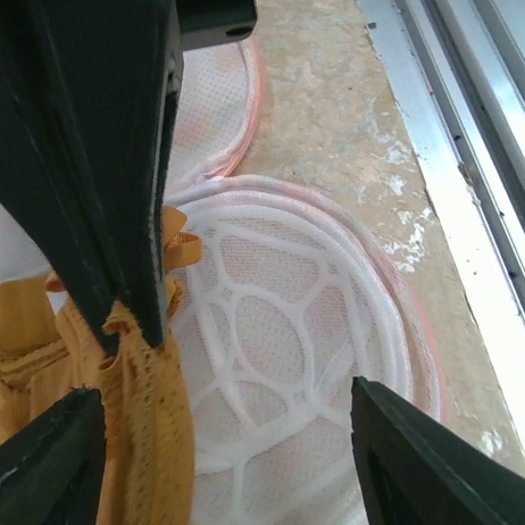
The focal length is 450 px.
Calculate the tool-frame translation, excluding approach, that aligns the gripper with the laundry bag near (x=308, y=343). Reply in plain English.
To center the laundry bag near (x=308, y=343) on the tool axis, the gripper moves 3.7 cm to the right and 4.8 cm down.
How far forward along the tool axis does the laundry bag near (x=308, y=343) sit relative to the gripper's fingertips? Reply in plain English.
Only counting the approach direction, the laundry bag near (x=308, y=343) is forward of the fingertip plane by 8.7 cm.
